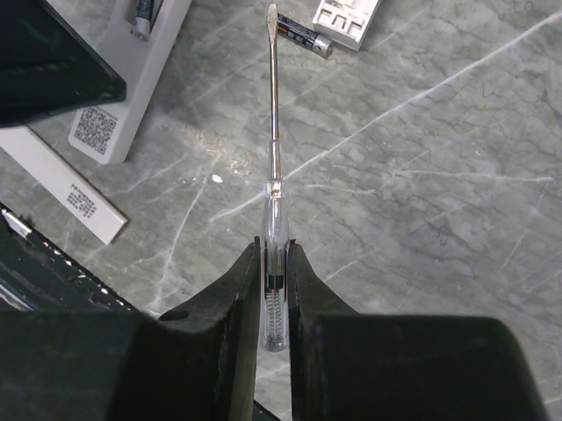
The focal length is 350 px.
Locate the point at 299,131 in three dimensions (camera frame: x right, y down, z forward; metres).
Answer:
(0.008, -0.052, 0.230)

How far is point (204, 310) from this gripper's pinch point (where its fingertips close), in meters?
0.073

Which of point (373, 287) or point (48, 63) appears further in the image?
point (373, 287)

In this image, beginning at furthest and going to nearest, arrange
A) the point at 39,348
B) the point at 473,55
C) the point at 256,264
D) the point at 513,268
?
the point at 513,268, the point at 473,55, the point at 256,264, the point at 39,348

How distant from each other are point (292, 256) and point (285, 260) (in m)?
0.014

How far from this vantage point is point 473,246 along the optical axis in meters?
0.225

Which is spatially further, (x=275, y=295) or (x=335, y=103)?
(x=335, y=103)

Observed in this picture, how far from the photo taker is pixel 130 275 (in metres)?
0.279

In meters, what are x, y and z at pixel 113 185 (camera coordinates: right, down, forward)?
(-0.133, -0.018, 0.264)

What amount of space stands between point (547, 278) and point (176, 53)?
0.287 m

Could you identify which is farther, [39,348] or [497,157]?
[497,157]

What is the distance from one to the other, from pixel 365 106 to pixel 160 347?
0.207 meters

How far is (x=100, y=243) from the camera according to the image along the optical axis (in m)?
0.277

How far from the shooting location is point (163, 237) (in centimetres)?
26.5

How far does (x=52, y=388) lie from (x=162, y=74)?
244mm

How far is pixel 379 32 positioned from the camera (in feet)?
0.684

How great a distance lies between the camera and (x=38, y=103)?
0.166m

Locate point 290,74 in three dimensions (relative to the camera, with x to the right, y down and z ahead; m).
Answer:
(0.002, -0.087, 0.223)

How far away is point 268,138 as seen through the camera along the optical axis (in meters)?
0.235

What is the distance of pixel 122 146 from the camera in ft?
0.788

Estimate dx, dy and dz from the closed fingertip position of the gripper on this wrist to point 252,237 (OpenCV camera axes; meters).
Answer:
(-0.020, 0.002, 0.103)

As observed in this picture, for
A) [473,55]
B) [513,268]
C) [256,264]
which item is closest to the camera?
[256,264]

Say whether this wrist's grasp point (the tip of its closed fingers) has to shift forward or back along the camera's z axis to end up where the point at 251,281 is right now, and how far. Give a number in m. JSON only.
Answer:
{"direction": "back", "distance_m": 0.048}

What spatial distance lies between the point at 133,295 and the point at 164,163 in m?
0.114

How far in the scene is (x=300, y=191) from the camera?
23.8 centimetres

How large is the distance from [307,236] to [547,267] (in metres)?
0.156

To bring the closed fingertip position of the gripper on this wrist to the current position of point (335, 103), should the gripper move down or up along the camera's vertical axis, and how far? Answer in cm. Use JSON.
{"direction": "up", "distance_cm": 8.6}
